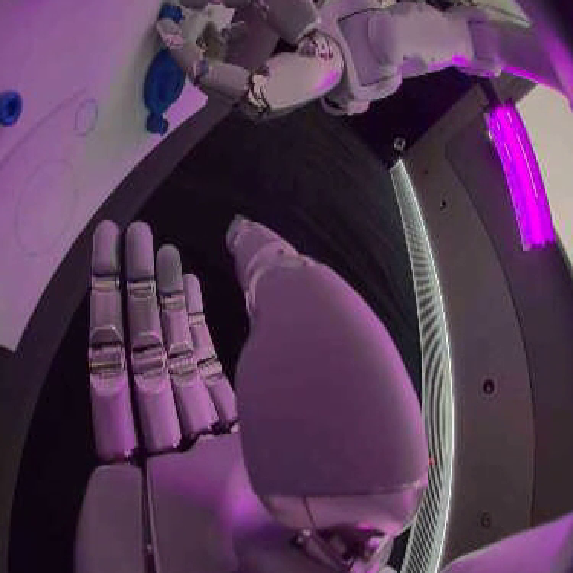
In this photo, of pixel column 121, row 107 and pixel column 89, row 214, the one closer to the camera is pixel column 121, row 107.
The camera depth at pixel column 153, row 100 is 14.7 cm.
Out of pixel column 93, row 148 and pixel column 156, row 101, closest to the camera is pixel column 93, row 148.
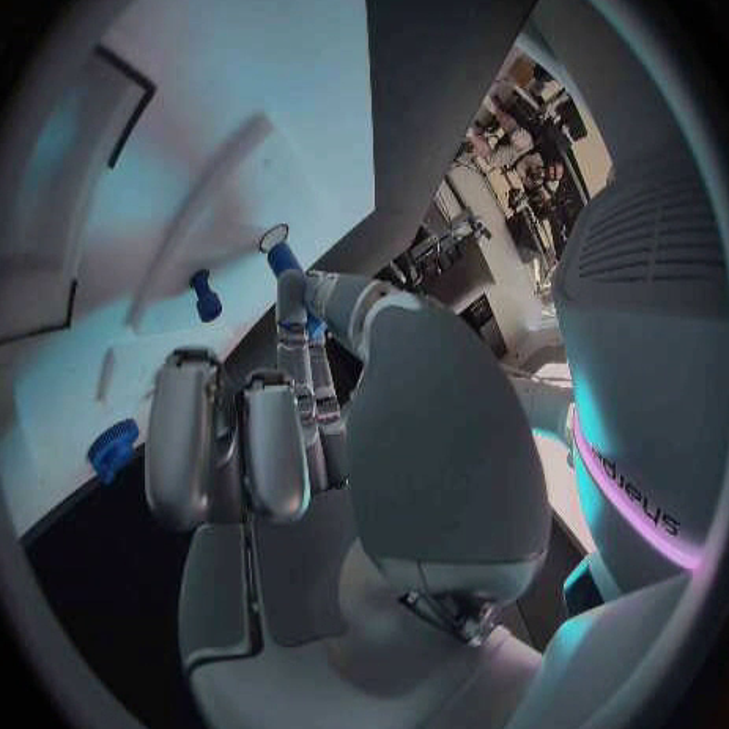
In this photo, of pixel column 369, row 207 and pixel column 443, row 236, the one closer to the camera is pixel column 369, row 207.
The camera depth at pixel column 471, row 218 is 116.7 cm.
Out of pixel column 358, row 205 and pixel column 246, row 202, closest to the camera is pixel column 246, row 202.
